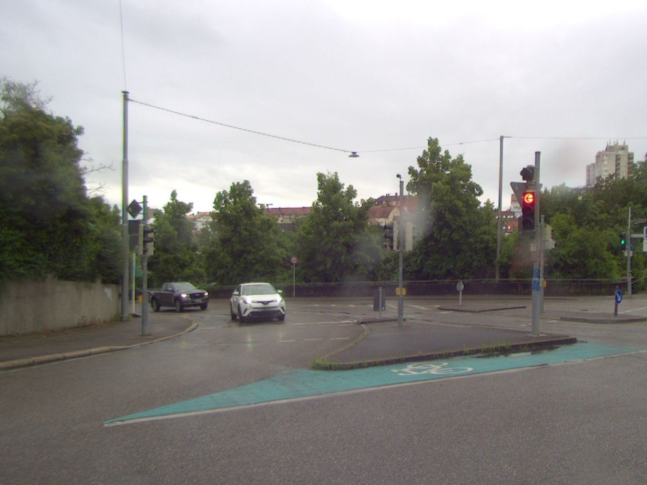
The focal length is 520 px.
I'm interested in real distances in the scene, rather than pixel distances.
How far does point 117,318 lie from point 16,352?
10.5 meters

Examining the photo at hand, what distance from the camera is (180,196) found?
5253 cm

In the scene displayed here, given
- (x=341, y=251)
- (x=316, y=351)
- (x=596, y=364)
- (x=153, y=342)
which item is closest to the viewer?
(x=596, y=364)

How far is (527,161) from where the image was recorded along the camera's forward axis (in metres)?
11.0

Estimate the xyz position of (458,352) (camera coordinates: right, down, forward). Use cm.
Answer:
(245, 192, 910)

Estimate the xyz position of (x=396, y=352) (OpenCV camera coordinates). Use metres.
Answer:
(1.25, 1.80, 8.68)

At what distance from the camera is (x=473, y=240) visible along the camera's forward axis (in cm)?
3235

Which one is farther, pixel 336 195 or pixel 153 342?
pixel 336 195

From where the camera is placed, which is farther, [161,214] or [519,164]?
[161,214]

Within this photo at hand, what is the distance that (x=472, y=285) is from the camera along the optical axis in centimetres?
3131

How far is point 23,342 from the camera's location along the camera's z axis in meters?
12.5

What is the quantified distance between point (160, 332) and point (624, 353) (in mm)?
11867

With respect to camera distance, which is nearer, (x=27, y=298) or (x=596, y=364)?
(x=596, y=364)

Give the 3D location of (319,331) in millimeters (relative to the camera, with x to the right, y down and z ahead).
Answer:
(-92, 2302, 13872)

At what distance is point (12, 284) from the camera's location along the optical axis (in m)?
15.0

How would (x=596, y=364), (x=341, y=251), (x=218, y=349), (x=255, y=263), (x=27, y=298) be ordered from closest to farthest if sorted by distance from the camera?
(x=596, y=364) < (x=218, y=349) < (x=27, y=298) < (x=341, y=251) < (x=255, y=263)

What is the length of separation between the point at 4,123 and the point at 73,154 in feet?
12.3

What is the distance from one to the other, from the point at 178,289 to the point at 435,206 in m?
16.8

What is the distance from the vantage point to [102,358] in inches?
401

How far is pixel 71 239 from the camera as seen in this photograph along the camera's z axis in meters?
16.9

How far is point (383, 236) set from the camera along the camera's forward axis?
15.8 m

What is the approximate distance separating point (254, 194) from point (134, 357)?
3714 cm

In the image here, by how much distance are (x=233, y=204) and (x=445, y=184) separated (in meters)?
19.5
